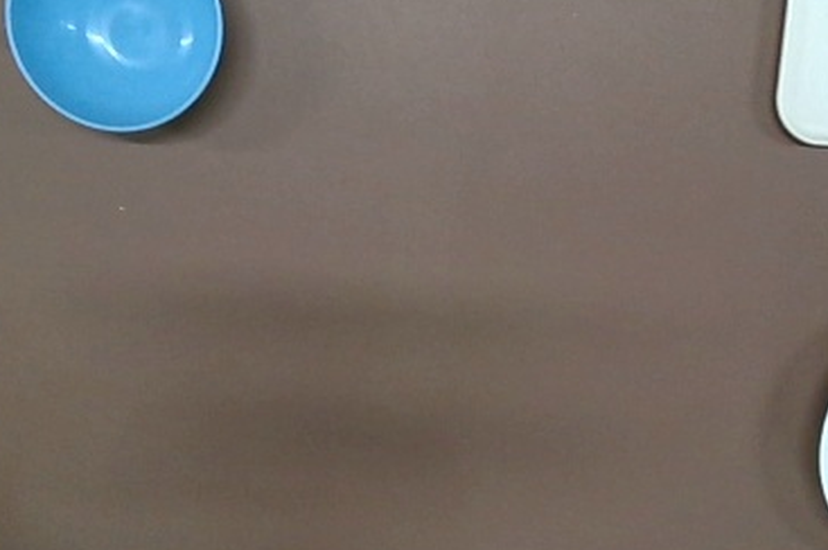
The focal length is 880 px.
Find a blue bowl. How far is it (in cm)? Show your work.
Pixel: (111, 1)
Edges: (5, 21), (222, 21)
Size in pixels = 222 - 5 = 217 px
Physical size ≈ 13.4 cm
Depth = focal length * physical size / size in pixels = 880 * 13.4 / 217 = 54.3 cm
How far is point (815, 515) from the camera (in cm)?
68.8
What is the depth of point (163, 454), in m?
0.659
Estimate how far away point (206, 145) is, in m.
0.612
